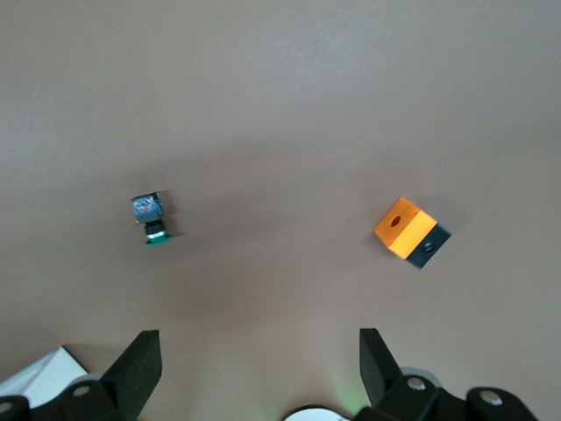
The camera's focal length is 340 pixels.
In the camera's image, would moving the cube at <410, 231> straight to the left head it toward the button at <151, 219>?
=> yes
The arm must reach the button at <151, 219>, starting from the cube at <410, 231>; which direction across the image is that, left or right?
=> left
